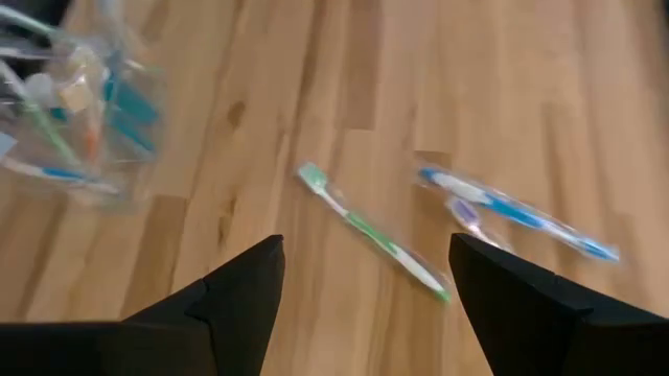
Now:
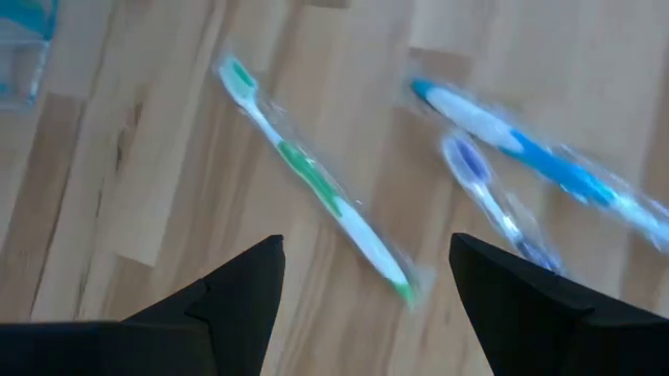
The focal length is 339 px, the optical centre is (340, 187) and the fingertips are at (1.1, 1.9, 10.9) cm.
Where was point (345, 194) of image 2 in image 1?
[394, 241]
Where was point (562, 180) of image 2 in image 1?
[514, 215]
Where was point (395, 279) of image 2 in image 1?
[435, 288]
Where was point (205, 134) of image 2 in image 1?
[290, 215]
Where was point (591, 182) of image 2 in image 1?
[529, 215]
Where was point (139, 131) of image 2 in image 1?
[235, 216]
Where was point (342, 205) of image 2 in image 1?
[395, 247]
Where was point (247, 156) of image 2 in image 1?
[321, 227]
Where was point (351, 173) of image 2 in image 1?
[395, 227]
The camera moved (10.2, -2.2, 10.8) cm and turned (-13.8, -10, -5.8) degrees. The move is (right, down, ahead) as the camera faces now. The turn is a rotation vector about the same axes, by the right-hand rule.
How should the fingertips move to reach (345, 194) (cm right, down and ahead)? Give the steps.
Same point in image 1: (394, 241)
Lens distortion: small
Corrected for the turn = (394, 241) rotated by (13.8, 10, 5.8) degrees = (454, 168)
Disparity in x = 454 - 345 = 109 px
Pixels from centre = 454 - 340 = 114 px
Depth = (focal length * move right - pixels from centre * move ahead) / disparity = (339 * 10.2 - 114 * 10.8) / 109 = (3457.8 - 1231.2) / 109 = 2226.6 / 109 = 20.4 cm
Right of the camera = (x - centre x) * depth / focal length = (345 - 340) * 20.4 / 339 = 0.3 cm
Down from the camera = (y - centre y) * depth / focal length = (194 - 187) * 20.4 / 339 = 0.4 cm
Offset = (right, down, depth) - fingertips = (0.3, 0.4, 20.4) - (1.1, 1.9, 10.9) = (-0.8, -1.5, 9.5) cm
Is that point where the fingertips would close? no
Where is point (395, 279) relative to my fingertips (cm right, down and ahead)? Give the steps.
Same point in image 1: (435, 288)
Lens distortion: small
Corrected for the turn = (435, 288) rotated by (13.8, 10, 5.8) degrees = (490, 219)
Disparity in x = 490 - 395 = 95 px
Pixels from centre = 490 - 340 = 150 px
Depth = (focal length * move right - pixels from centre * move ahead) / disparity = (339 * 10.2 - 150 * 10.8) / 95 = (3457.8 - 1620) / 95 = 1837.8 / 95 = 19.3 cm
Right of the camera = (x - centre x) * depth / focal length = (395 - 340) * 19.3 / 339 = 3.1 cm
Down from the camera = (y - centre y) * depth / focal length = (279 - 187) * 19.3 / 339 = 5.2 cm
Offset = (right, down, depth) - fingertips = (3.1, 5.2, 19.3) - (1.1, 1.9, 10.9) = (2.0, 3.3, 8.4) cm
Is that point where the fingertips would close? no
